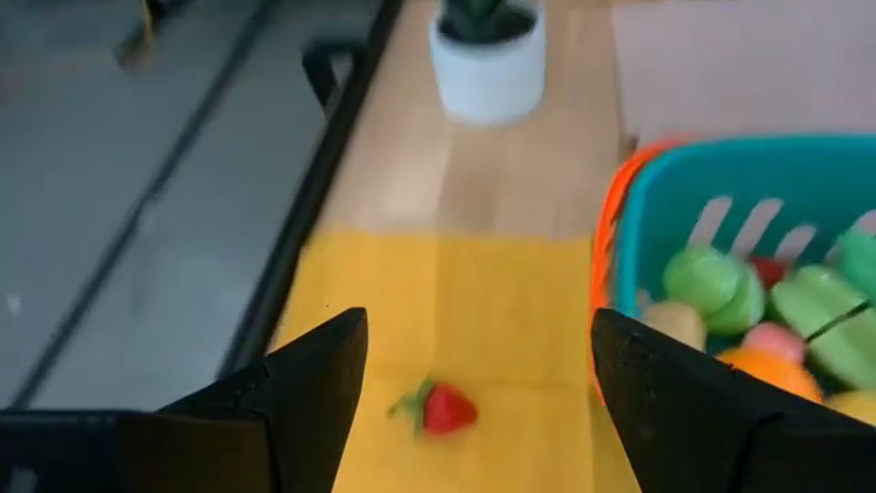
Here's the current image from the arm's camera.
Suppose a hand passes sideways just in front of the lens, blocking the orange at (780,371) later than the red toy strawberry at (442,410). From which side, left or right, did it enter?
Left.
When the red toy strawberry at (442,410) is spotted before the orange at (780,371) during a straight side-to-side glance across the photo, toward which side, right or left, is the glance moving?
Right.
